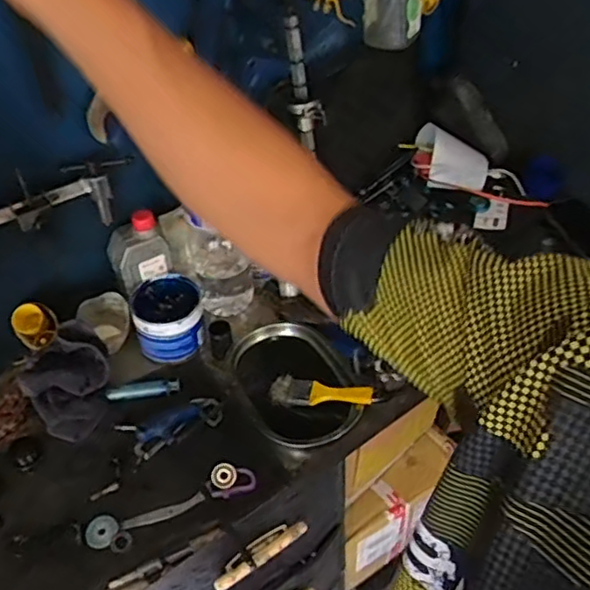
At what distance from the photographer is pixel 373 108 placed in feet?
3.54

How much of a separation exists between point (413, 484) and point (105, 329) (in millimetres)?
649

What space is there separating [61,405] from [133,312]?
6.30 inches

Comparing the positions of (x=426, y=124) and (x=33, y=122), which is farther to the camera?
(x=426, y=124)

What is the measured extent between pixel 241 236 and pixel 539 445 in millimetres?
247

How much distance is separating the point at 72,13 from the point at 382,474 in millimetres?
998

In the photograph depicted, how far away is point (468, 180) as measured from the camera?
1.06m

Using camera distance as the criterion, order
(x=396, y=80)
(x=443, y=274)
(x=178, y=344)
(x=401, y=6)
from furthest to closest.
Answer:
(x=396, y=80), (x=178, y=344), (x=401, y=6), (x=443, y=274)

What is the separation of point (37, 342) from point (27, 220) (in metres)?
0.18

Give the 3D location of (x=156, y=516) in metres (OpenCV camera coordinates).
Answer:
(-0.166, 0.264, 0.746)

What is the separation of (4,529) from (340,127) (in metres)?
0.79

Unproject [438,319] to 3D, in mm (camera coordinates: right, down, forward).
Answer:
(77, 13, 335)

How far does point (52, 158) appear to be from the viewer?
2.621ft

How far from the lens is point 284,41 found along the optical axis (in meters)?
0.84

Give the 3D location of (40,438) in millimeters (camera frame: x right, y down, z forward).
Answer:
(-333, 187, 817)

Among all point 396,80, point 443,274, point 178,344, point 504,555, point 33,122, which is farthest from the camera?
point 396,80

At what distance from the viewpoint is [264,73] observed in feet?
2.85

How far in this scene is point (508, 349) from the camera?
294 millimetres

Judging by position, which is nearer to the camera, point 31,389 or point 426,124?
point 31,389

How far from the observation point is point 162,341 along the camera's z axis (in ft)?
2.91

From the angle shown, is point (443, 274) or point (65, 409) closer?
point (443, 274)

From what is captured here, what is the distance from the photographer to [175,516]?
73.5cm

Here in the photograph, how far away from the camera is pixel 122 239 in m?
0.89
